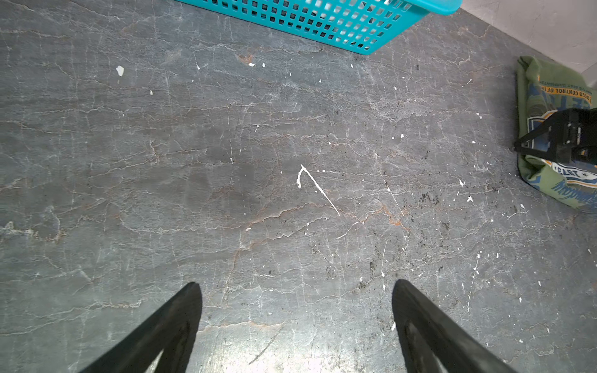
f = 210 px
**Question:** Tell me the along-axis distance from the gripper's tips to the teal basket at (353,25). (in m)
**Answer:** 0.234m

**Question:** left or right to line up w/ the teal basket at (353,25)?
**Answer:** right

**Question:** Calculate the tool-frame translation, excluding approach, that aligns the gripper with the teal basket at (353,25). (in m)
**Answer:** 0.069m right, 0.130m up

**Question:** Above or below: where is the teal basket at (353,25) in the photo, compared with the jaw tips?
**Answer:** above

